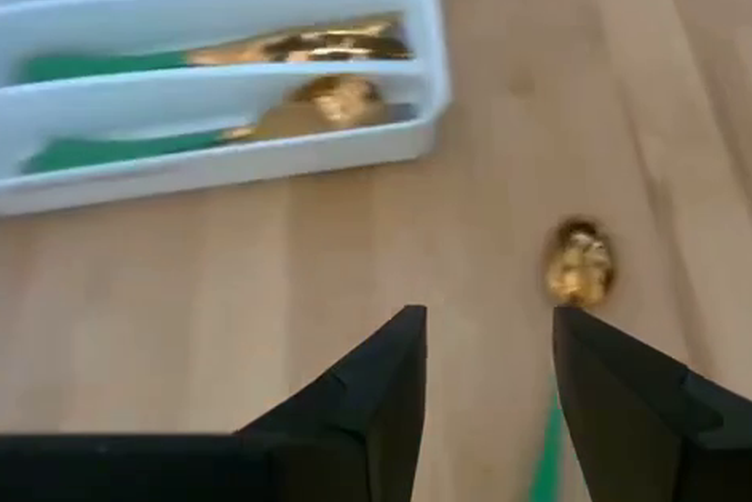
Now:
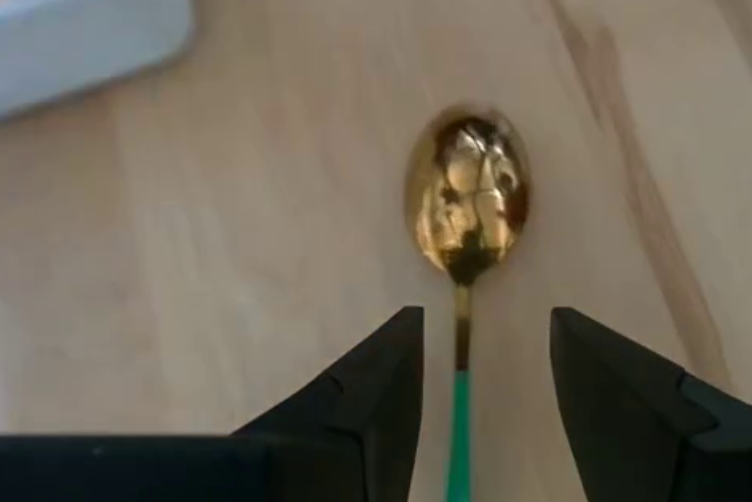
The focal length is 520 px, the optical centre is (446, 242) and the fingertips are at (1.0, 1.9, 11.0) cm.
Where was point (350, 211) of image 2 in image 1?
[507, 268]
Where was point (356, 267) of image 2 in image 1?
[507, 303]
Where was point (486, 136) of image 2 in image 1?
[592, 236]
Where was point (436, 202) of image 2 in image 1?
[561, 270]
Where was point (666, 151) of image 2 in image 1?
[698, 264]
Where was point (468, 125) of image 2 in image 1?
[581, 228]
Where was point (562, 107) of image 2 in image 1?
[639, 228]
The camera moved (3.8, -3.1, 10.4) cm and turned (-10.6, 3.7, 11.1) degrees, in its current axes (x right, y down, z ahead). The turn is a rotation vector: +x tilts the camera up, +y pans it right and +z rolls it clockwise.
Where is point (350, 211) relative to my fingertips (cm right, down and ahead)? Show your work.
Match in image 1: (507, 268)
Lens distortion: small
Corrected for the turn = (507, 268) rotated by (10.6, -3.7, -11.1) degrees = (468, 163)
Parallax in x = 468 − 350 = 118 px
Pixels from centre = 468 − 446 = 22 px
Depth = (focal length × move right − pixels from centre × move ahead) ÷ parallax = (520 × 3.8 − 22 × 10.4) ÷ 118 = (1976 − 228.8) ÷ 118 = 1747.2 ÷ 118 = 14.8 cm
Right of the camera = (x − centre x) × depth ÷ focal length = (350 − 446) × 14.8 ÷ 520 = -2.7 cm
Down from the camera = (y − centre y) × depth ÷ focal length = (211 − 242) × 14.8 ÷ 520 = -0.9 cm
Offset = (right, down, depth) − fingertips = (-2.7, -0.9, 14.8) − (1.0, 1.9, 11.0) = (-3.7, -2.8, 3.8) cm
Between the fingers? no
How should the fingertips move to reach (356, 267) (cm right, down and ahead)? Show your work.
Match in image 1: (507, 303)
Lens distortion: small
Corrected for the turn = (507, 303) rotated by (10.6, -3.7, -11.1) degrees = (474, 197)
Parallax in x = 474 − 356 = 118 px
Pixels from centre = 474 − 446 = 28 px
Depth = (focal length × move right − pixels from centre × move ahead) ÷ parallax = (520 × 3.8 − 28 × 10.4) ÷ 118 = (1976 − 291.2) ÷ 118 = 1684.8 ÷ 118 = 14.3 cm
Right of the camera = (x − centre x) × depth ÷ focal length = (356 − 446) × 14.3 ÷ 520 = -2.5 cm
Down from the camera = (y − centre y) × depth ÷ focal length = (267 − 242) × 14.3 ÷ 520 = 0.7 cm
Offset = (right, down, depth) − fingertips = (-2.5, 0.7, 14.3) − (1.0, 1.9, 11.0) = (-3.5, -1.2, 3.3) cm
Between the fingers? no
